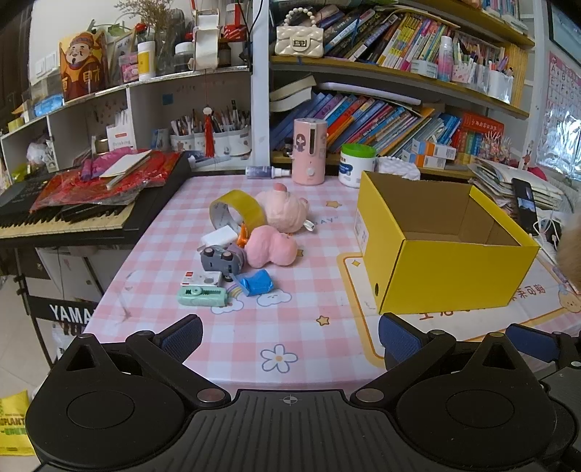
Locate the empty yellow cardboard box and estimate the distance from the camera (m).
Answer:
[450,280], 0.293 m

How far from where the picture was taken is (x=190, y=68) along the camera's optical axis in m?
0.58

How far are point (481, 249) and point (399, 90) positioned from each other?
0.69m

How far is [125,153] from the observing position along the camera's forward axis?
67.4 cm

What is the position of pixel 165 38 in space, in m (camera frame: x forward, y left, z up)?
(0.569, 0.386, 0.649)

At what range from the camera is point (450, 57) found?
1.822 ft

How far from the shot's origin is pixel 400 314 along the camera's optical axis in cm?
33.0

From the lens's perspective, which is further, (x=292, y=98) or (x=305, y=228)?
(x=292, y=98)

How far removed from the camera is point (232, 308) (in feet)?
1.10

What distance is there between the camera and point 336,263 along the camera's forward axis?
41.8 centimetres

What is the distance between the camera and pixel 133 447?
3.7cm

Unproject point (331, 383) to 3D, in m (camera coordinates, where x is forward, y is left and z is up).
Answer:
(0.256, -0.041, -0.137)

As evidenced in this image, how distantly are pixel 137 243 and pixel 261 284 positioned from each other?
271 millimetres

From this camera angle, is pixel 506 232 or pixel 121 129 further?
pixel 121 129

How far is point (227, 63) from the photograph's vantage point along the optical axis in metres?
0.62

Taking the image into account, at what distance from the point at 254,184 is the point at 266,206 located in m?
0.24

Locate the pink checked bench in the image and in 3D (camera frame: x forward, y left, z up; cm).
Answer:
(232, 338), at (29.9, 6.8, -10.1)

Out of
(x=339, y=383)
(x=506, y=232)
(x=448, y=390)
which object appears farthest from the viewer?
(x=506, y=232)

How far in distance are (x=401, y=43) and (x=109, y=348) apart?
35.54 inches
